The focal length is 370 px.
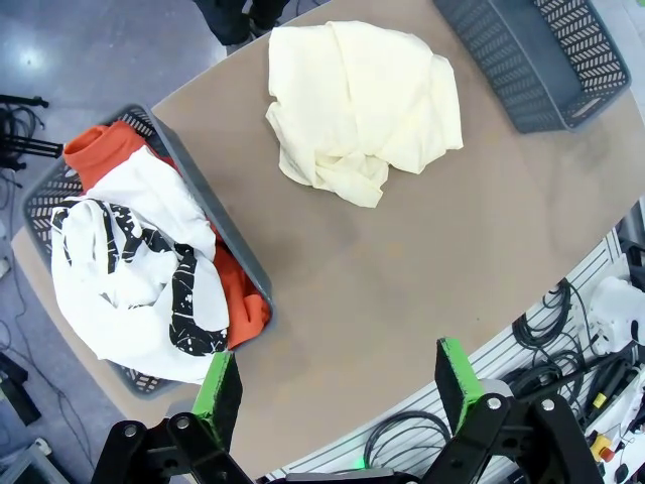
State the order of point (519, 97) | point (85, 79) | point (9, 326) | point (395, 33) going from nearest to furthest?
point (395, 33) < point (519, 97) < point (85, 79) < point (9, 326)

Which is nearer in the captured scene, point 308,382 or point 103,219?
point 103,219

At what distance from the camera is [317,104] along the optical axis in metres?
0.422

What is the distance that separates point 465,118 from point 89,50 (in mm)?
1550

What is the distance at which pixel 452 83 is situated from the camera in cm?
44.0

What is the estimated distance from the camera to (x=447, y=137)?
1.544ft

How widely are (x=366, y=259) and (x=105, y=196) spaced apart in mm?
355

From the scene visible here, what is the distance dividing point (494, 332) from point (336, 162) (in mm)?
385

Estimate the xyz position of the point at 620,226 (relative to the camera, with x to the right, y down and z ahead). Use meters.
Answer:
(1.665, -0.093, 1.531)

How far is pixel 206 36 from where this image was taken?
4.082 feet

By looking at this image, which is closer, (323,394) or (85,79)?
(323,394)

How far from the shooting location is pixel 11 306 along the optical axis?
4.299ft

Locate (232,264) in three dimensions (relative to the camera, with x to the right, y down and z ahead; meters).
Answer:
(-0.105, 0.026, 0.426)

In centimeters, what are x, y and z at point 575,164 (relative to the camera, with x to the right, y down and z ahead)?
(45.7, -14.0, 52.9)

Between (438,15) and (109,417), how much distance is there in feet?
6.421

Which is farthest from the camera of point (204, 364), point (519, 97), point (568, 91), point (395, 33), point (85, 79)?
point (85, 79)

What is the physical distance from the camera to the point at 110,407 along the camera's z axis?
1416 millimetres

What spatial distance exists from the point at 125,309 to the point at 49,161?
142.1 cm

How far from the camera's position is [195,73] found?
1.262m

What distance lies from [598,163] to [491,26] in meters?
0.353

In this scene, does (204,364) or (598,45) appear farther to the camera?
(598,45)

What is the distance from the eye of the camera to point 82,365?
4.525 feet

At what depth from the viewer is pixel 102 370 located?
0.510 meters
